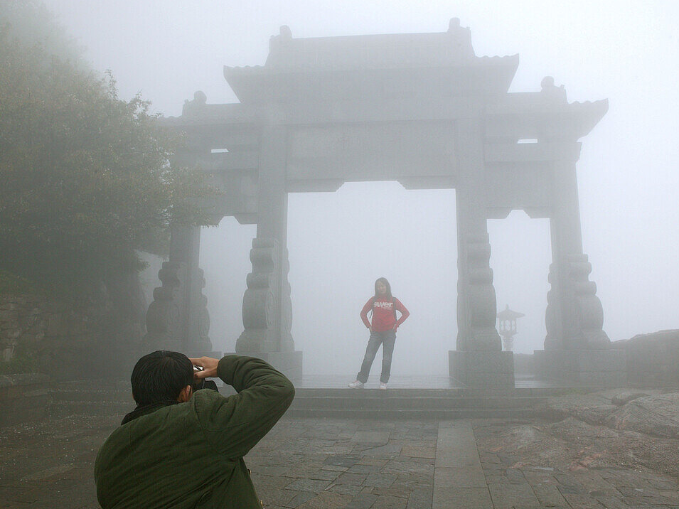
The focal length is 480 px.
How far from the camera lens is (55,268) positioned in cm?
905

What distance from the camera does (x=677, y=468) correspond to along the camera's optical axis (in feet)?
12.0

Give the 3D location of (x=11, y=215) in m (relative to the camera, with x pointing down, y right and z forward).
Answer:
(-0.61, -5.04, 7.50)

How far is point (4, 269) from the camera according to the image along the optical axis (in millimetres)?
8261

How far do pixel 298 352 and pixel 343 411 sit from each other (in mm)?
3374

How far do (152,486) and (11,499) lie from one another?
297cm

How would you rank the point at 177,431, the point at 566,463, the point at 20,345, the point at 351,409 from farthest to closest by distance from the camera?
the point at 20,345 > the point at 351,409 > the point at 566,463 > the point at 177,431

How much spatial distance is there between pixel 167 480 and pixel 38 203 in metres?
7.69

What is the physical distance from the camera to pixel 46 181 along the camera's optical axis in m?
7.66

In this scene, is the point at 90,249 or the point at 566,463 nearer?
the point at 566,463

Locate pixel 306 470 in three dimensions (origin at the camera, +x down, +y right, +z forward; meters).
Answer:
(1.81, -0.27, 4.00)

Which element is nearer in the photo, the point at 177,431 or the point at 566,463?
the point at 177,431

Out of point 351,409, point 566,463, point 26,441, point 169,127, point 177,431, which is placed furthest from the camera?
point 169,127

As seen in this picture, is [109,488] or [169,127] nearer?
[109,488]

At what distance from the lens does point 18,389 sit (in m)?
6.37

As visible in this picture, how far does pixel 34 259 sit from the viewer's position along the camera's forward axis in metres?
8.74

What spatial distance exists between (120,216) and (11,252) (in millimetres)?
1981

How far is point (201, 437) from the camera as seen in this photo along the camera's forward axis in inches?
53.4

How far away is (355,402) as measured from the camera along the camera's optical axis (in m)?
6.57

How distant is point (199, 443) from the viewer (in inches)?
53.3

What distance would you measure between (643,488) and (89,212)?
802 centimetres

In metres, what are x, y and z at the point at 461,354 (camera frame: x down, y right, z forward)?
(1.69, 2.07, 8.03)

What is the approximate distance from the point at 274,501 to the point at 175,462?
2.23 metres
